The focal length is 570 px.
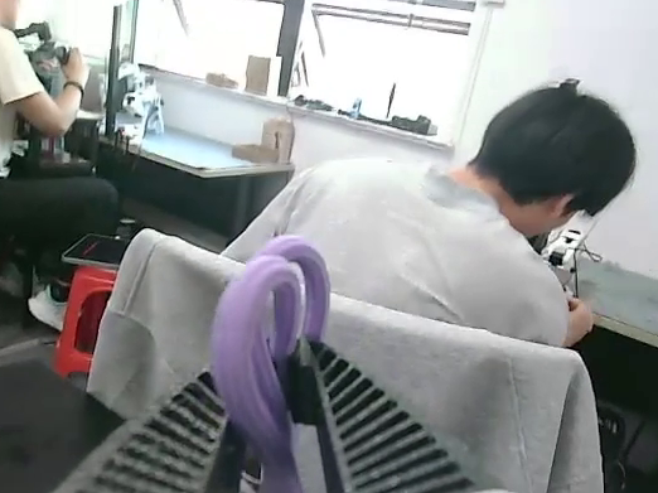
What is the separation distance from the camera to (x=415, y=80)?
2893 millimetres

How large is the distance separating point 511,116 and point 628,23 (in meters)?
1.79

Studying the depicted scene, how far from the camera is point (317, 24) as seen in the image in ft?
10.42

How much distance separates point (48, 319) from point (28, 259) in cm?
28.9

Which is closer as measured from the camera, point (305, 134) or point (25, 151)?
point (25, 151)

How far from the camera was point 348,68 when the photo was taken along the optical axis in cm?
310.8

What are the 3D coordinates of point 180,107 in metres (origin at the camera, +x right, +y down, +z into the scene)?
(-0.991, -0.928, 3.800)

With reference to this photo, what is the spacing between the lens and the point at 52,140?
206.2 cm

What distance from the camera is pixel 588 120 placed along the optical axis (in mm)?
836

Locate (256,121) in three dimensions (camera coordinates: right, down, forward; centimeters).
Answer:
(-44.1, -75.8, 345.3)

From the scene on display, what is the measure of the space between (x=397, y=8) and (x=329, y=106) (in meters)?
0.61

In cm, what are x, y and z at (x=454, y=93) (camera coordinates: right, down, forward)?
(61.1, -74.4, 279.8)

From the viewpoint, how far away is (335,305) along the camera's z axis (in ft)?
1.84

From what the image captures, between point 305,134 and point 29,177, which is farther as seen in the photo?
point 305,134

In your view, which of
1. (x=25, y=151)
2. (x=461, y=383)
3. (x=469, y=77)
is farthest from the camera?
(x=469, y=77)

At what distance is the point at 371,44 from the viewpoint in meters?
3.01

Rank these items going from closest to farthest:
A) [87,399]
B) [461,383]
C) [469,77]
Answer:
[461,383] < [87,399] < [469,77]

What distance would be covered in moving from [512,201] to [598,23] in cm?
186.0

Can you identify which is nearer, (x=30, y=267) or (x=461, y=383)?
(x=461, y=383)

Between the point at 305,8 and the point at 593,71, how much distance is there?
1597 mm

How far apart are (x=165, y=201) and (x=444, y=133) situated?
1524 millimetres

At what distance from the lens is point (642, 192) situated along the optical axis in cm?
228.8

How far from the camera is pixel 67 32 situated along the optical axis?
3.53 m
